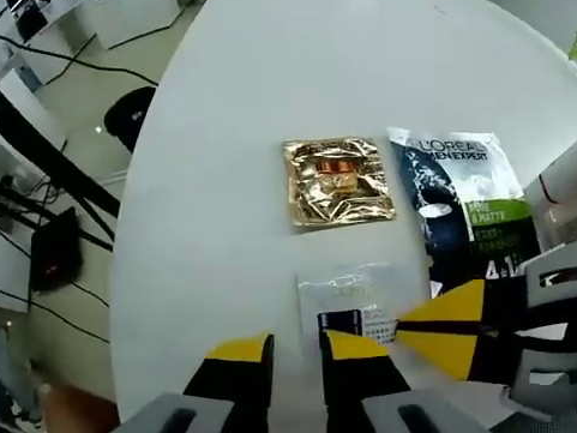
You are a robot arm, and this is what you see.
1. What's the length of the vector from the spot at (343, 198) to the spot at (372, 247) in cm? Digits only.
3.4
2. What's the z-distance of the spot at (280, 41) from the camera in cm? Digits only.
22.3
3. From the camera's point of view, is the spot at (343, 198) more than 11cm away? True or false?
True.
4. What distance is the spot at (307, 214) from the camera at in cm? Digits only.
14.6
